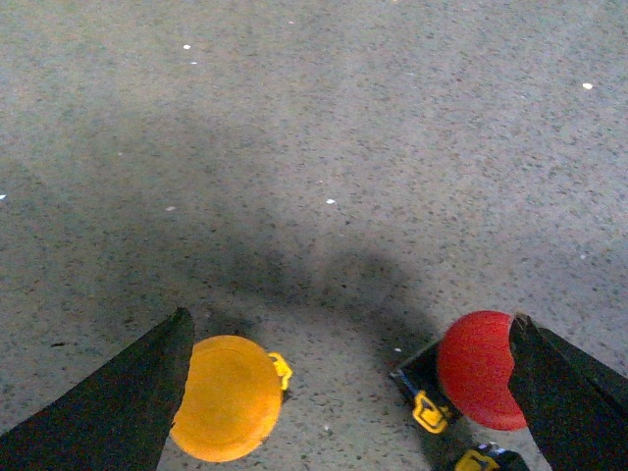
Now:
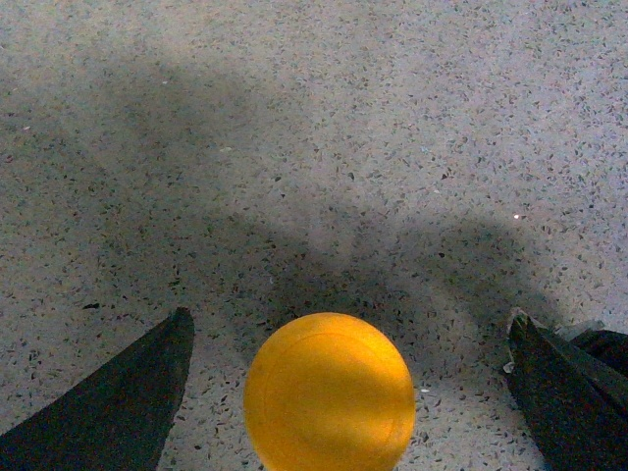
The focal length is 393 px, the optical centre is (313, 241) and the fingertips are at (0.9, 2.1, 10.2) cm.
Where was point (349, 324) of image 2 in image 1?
[237, 342]
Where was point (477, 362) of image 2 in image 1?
[371, 370]
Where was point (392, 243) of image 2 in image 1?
[304, 279]
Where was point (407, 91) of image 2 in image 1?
[319, 154]
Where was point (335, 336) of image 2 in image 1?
[226, 350]
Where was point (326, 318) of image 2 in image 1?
[221, 339]
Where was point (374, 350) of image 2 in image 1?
[251, 359]
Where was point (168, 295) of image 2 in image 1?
[122, 331]
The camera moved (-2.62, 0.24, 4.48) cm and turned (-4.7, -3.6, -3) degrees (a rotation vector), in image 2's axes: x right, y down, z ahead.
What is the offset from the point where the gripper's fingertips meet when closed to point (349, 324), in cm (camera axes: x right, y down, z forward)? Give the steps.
In image 1: (237, 342)
Lens distortion: small
Without the rotation = (237, 342) rotated by (4.7, 3.6, 3) degrees = (259, 304)
Disparity in x = 259 − 349 = -90 px
Pixels from centre = 259 − 313 = -54 px
Depth = (focal length × move right − pixels from centre × move ahead) / disparity = (393 × (-2.62) − (-54) × 4.48) / (-90) = (-1029.66 − (-241.92)) / (-90) = -787.74 / (-90) = 8.8 cm
Right of the camera = (x − centre x) × depth / focal length = (349 − 313) × 8.8 / 393 = 0.8 cm
Down from the camera = (y − centre y) × depth / focal length = (324 − 241) × 8.8 / 393 = 1.9 cm
Offset = (right, down, depth) − fingertips = (0.8, 1.9, 8.8) − (0.9, 2.1, 10.2) = (-0.1, -0.2, -1.4) cm
Between the fingers? yes
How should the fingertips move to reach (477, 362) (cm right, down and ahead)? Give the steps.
In image 1: (371, 370)
Lens distortion: small
Without the rotation = (371, 370) rotated by (4.7, 3.6, 3) degrees = (389, 340)
Disparity in x = 389 − 477 = -88 px
Pixels from centre = 389 − 313 = 76 px
Depth = (focal length × move right − pixels from centre × move ahead) / disparity = (393 × (-2.62) − 76 × 4.48) / (-88) = (-1029.66 − 340.48) / (-88) = -1370.14 / (-88) = 15.6 cm
Right of the camera = (x − centre x) × depth / focal length = (477 − 313) × 15.6 / 393 = 6.5 cm
Down from the camera = (y − centre y) × depth / focal length = (362 − 241) × 15.6 / 393 = 4.8 cm
Offset = (right, down, depth) − fingertips = (6.5, 4.8, 15.6) − (0.9, 2.1, 10.2) = (5.6, 2.7, 5.4) cm
Between the fingers? no
